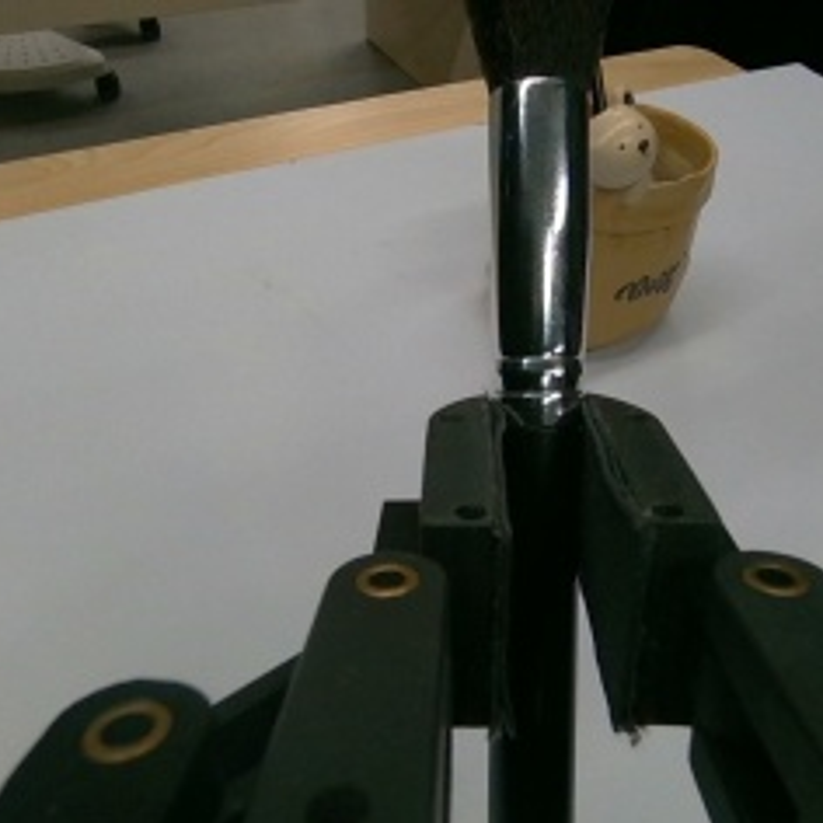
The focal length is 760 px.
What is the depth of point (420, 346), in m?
0.318
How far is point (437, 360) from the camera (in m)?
0.313
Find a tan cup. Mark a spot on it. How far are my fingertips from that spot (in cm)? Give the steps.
Where the fingertips would meet: at (526, 468), depth ≈ 11.4 cm
Tan cup: at (643, 217), depth ≈ 27.7 cm
Ahead = object depth - fingertip depth = 27.7 - 11.4 = 16.3 cm
Right of the fingertips ≈ 5.7 cm
Down from the fingertips ≈ -8.1 cm
Total distance = √(ahead² + right² + down²) = √(16.3² + 5.7² + (-8.1)²) = 19.1 cm
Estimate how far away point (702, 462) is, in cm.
28.6
